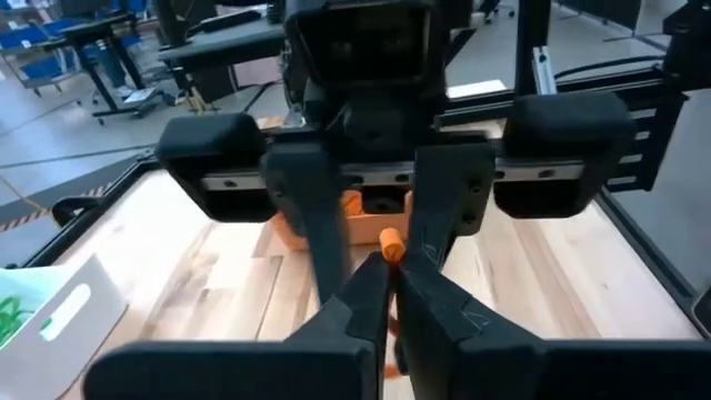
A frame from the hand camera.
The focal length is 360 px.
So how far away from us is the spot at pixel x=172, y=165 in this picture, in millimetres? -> 151 mm
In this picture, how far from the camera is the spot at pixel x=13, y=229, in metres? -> 2.45 m
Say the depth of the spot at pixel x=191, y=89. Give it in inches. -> 43 in
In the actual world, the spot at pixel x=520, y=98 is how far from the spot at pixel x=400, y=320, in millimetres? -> 99 mm
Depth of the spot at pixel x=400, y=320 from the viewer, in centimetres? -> 9 cm
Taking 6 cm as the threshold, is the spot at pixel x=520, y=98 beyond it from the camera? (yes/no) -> Yes
